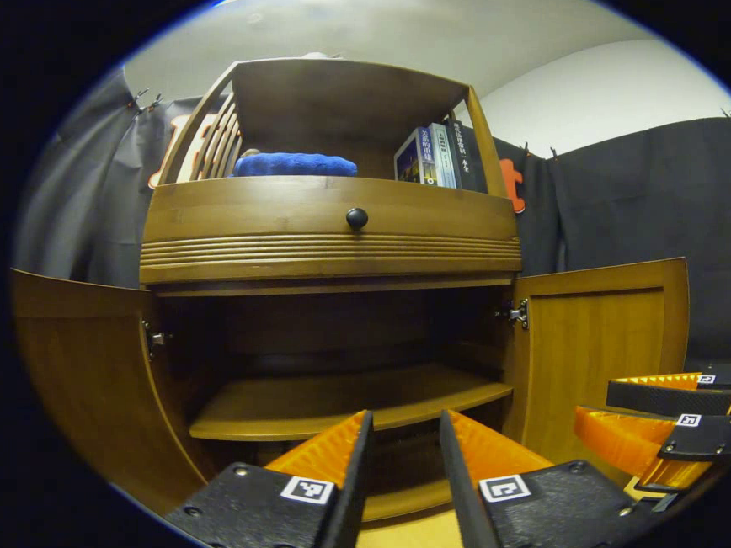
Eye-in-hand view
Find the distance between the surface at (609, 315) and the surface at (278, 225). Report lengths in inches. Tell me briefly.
Somewhere around 16.2 in.
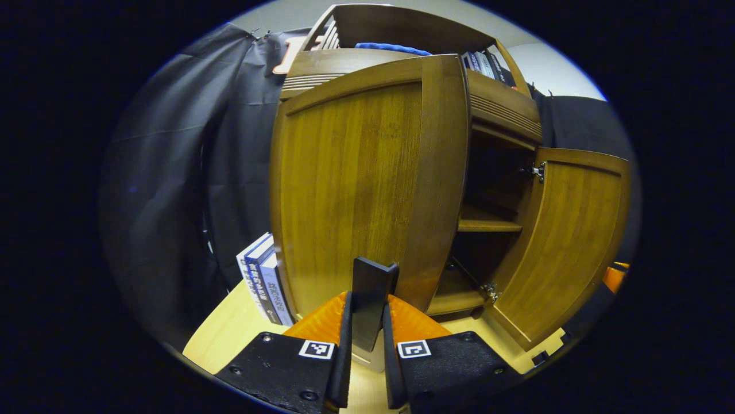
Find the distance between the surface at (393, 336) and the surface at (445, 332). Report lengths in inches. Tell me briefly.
Somewhere around 1.1 in.
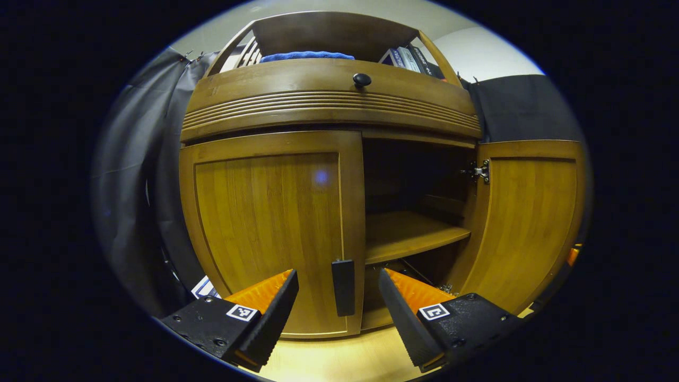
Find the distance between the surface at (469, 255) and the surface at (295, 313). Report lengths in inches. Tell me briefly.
Somewhere around 16.1 in.
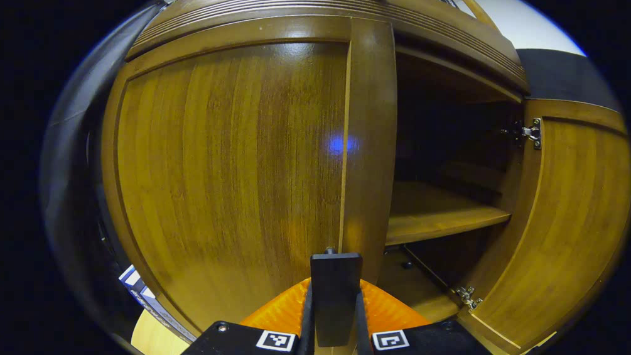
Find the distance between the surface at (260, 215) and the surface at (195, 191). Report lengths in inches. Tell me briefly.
Somewhere around 2.3 in.
